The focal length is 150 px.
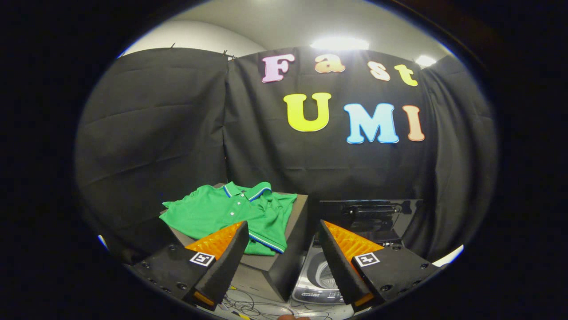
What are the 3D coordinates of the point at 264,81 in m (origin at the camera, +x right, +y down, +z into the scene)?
(-0.174, -0.736, 0.907)

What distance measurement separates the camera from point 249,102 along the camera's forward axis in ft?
3.081

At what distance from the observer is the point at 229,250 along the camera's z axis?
3.27 inches

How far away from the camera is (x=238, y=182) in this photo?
1044 millimetres

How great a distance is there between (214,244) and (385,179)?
0.998 m

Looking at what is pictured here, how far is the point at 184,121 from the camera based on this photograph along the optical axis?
70.3 cm

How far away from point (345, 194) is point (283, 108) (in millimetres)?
790

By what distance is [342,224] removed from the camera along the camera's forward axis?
1.274 feet

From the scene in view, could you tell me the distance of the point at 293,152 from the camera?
970 mm

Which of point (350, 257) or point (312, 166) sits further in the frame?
point (312, 166)

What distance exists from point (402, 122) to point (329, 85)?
0.584 m

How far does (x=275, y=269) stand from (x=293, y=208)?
0.195m

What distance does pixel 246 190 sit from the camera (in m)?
0.480

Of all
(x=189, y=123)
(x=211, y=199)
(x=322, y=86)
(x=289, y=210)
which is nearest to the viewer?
(x=289, y=210)

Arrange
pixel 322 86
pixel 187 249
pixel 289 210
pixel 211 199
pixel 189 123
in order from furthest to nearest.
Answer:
1. pixel 322 86
2. pixel 189 123
3. pixel 211 199
4. pixel 289 210
5. pixel 187 249

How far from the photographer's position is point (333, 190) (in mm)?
920

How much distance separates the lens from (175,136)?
26.41 inches

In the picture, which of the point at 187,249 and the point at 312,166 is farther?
the point at 312,166

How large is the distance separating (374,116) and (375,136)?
0.149 meters

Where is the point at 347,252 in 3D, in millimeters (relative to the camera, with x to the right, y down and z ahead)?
(43, 71, 81)

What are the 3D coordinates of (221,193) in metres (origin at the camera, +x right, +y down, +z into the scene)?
(-0.223, 0.103, 0.445)

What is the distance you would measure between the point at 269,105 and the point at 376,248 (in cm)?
104.1
